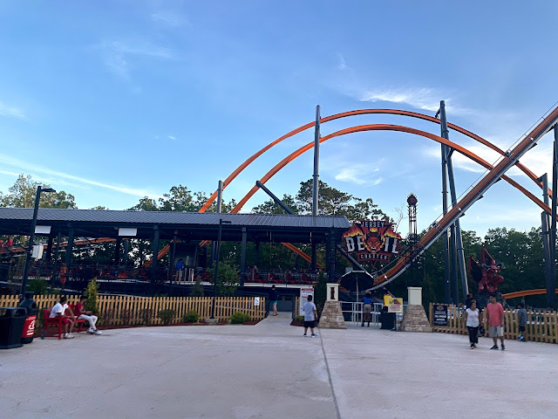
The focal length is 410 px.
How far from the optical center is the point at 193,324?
55.5 feet

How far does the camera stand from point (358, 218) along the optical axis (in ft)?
160

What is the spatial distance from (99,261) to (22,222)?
10814 millimetres

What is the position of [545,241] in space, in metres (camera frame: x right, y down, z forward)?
(17.42, 2.08, 26.67)

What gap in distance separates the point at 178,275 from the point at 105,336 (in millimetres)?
14610

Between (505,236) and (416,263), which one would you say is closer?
(416,263)

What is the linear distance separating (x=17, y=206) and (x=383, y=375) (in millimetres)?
52659

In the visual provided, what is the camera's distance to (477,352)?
10.8 m

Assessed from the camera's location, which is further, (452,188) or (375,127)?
(375,127)

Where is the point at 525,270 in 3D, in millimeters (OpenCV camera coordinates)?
(26303, 6471, 43562)

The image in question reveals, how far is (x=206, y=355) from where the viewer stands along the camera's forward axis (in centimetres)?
904

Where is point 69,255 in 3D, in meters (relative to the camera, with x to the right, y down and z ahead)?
(-13.53, 2.95, 26.31)

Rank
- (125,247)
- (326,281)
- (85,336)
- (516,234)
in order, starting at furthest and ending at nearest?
1. (516,234)
2. (125,247)
3. (326,281)
4. (85,336)

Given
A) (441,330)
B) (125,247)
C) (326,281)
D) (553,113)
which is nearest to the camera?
(441,330)

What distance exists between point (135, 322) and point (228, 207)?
3884 cm

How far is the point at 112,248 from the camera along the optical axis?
4478 centimetres

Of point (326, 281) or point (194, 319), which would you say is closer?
point (194, 319)

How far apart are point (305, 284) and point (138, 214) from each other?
1285cm

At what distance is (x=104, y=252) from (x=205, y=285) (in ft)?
82.6

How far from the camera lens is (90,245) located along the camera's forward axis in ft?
141

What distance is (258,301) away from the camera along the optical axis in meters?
19.4

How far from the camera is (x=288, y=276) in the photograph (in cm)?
2669

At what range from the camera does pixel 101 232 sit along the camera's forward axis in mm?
31406
